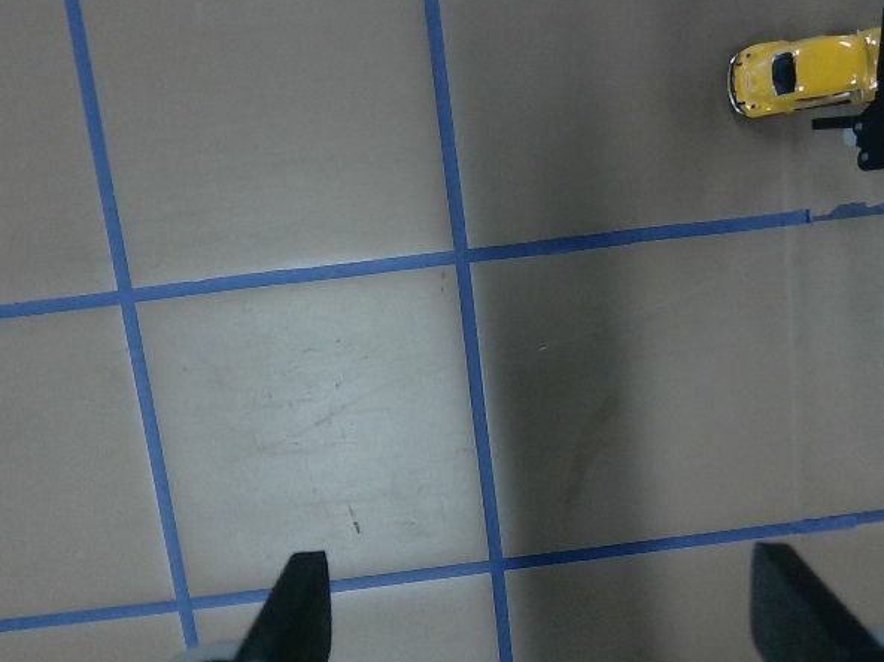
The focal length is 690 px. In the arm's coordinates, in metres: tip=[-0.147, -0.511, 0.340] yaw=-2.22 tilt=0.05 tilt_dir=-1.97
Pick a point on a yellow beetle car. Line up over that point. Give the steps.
Yellow beetle car: at (777, 76)
Where the gripper would land: (480, 347)
Gap right in the picture ≈ 0.198 m
Gap up in the picture ≈ 0.182 m
Picture right, in the arm's axes = (cos(yaw), sin(yaw)) = (cos(-2.22), sin(-2.22)) = (-0.605, -0.797)
Picture up, in the arm's axes = (-sin(yaw), cos(yaw)) = (0.797, -0.605)
Move = gap right · picture right + gap up · picture up = 0.198 · (-0.605, -0.797) + 0.182 · (0.797, -0.605) = (0.025, -0.268) m
Goal = tip + move = (-0.147, -0.511) + (0.025, -0.268) = (-0.122, -0.779) m
Distance to move = √(0.025² + (-0.268)²) = 0.269 m
Lined up before the move (within 0.02 m)? 0.269 ≥ 0.02, so no
